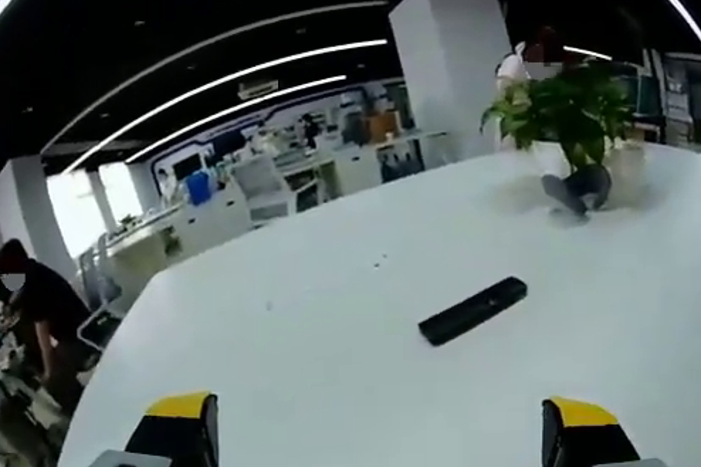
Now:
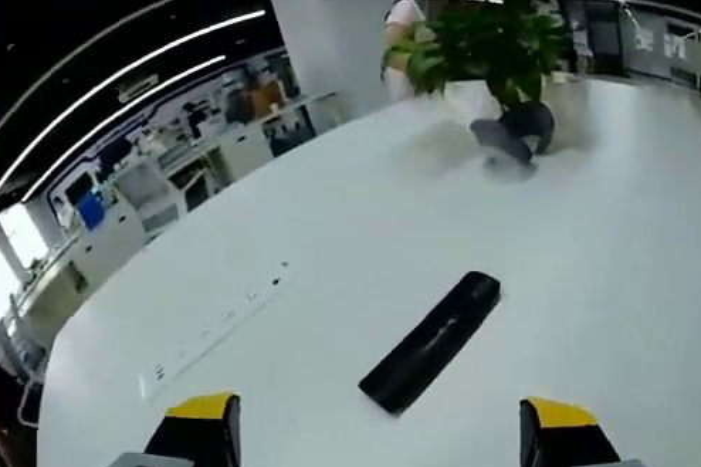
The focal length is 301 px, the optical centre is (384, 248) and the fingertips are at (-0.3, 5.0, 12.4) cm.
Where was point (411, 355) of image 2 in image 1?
[458, 315]
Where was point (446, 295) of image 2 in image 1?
[490, 286]
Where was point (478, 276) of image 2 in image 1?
[515, 281]
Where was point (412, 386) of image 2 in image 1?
[450, 333]
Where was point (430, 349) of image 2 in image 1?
[469, 315]
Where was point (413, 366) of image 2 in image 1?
[454, 325]
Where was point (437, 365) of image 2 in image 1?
[472, 324]
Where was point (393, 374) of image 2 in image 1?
[439, 326]
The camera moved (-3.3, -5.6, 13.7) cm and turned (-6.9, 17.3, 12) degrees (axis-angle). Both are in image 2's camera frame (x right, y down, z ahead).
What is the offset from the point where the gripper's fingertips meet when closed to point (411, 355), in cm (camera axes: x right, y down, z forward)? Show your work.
In image 1: (458, 315)
Lens distortion: small
Without the rotation = (458, 315) rotated by (6.9, -17.3, -12) degrees = (374, 270)
Parallax in y = 270 - 355 = -85 px
Pixels from centre = 270 - 248 = 22 px
Depth = (focal length * move down - pixels from centre * move ahead) / parallax = (301 * (-5.6) - 22 * 13.7) / (-85) = (-1685.6 - 301.4) / (-85) = -1987 / (-85) = 23.4 cm
Right of the camera ≈ 2.2 cm
Down from the camera ≈ 8.7 cm
Offset = (right, down, depth) - fingertips = (2.2, 8.7, 23.4) - (-0.3, 5.0, 12.4) = (2.5, 3.7, 11.0) cm
Between the fingers? no
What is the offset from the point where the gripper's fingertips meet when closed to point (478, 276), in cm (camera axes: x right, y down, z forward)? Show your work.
In image 1: (515, 281)
Lens distortion: too large to triangulate
Estimated depth ≈ 27.4 cm
Right of the camera ≈ 8.9 cm
Down from the camera ≈ 2.6 cm
Offset = (right, down, depth) - fingertips = (8.9, 2.6, 27.4) - (-0.3, 5.0, 12.4) = (9.2, -2.4, 15.0) cm
Between the fingers? no
